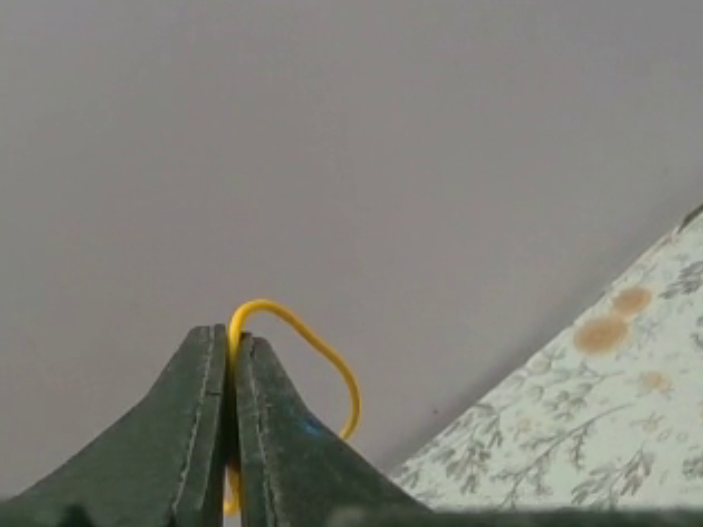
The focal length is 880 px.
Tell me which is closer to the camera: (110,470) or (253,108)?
(110,470)

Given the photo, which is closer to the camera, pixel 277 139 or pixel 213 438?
pixel 213 438

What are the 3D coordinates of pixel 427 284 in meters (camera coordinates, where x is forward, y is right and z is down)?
(0.658, 0.054, 0.015)

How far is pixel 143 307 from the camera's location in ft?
1.81

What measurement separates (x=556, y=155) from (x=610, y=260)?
11.3 centimetres

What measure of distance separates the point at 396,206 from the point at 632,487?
237mm

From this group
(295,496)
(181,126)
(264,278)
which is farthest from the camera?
(264,278)

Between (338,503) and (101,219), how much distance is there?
47.1cm

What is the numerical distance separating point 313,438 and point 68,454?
0.51 m

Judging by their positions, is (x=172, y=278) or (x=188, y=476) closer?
(x=188, y=476)

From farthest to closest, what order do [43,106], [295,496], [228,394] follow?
[43,106], [228,394], [295,496]

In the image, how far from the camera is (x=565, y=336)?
713 millimetres

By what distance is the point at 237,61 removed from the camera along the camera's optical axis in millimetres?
537

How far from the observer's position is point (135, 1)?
1.625 feet

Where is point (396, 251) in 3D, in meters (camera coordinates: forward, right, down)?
(0.636, 0.030, -0.009)

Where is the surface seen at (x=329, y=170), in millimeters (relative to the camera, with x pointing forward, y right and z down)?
(591, -16, -62)

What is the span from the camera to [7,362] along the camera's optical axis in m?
0.52

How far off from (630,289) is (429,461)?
0.21 metres

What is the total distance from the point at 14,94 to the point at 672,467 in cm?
46.1

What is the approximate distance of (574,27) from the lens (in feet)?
2.15

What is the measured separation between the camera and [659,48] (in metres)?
0.70

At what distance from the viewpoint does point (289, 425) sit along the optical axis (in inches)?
3.92

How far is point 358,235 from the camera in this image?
617mm
